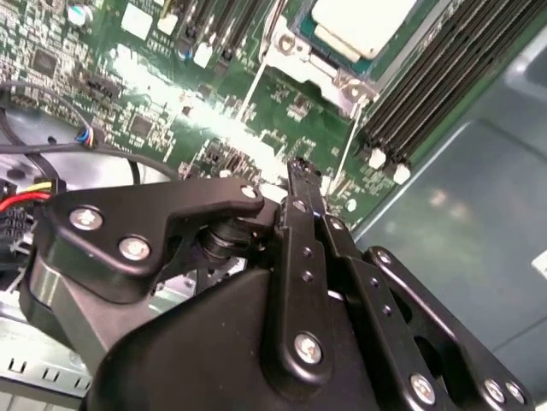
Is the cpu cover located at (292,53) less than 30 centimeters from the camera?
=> yes
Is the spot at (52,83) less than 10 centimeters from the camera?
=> no
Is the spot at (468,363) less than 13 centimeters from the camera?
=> yes
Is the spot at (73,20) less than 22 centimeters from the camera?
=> yes
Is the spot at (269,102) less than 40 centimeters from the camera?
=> yes
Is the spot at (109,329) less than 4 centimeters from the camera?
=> no
